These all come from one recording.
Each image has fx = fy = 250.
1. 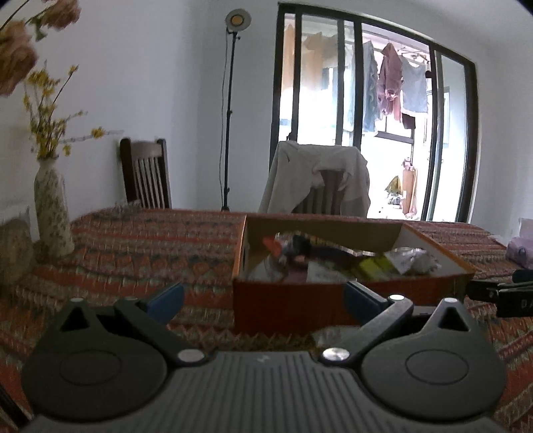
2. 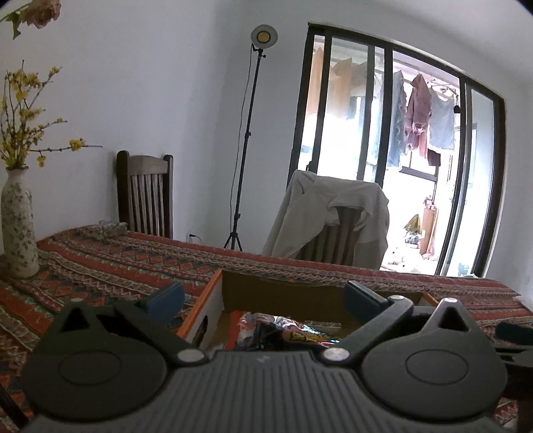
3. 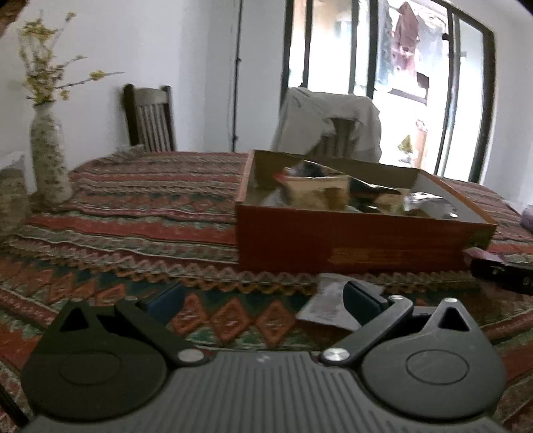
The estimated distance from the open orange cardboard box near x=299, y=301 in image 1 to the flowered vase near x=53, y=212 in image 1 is 43.9 centimeters.
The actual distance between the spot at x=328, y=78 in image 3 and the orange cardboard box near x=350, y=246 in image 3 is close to 203.8 centimeters.
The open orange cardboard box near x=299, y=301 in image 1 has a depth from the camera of 23.9 centimeters.
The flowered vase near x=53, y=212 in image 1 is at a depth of 33.1 centimeters.
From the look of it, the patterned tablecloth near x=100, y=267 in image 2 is 40.3 centimeters from the camera.
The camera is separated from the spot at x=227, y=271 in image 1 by 38.6 centimeters.
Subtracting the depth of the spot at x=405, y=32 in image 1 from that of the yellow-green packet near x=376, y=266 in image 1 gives -132.3 centimeters.
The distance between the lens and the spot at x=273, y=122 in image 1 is 190.7 centimeters.
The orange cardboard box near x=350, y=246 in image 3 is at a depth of 22.2 centimeters.
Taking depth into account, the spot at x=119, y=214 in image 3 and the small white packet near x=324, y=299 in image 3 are 30.3 centimeters apart.
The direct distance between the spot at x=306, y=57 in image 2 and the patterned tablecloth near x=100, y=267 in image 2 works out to 205.5 centimeters.
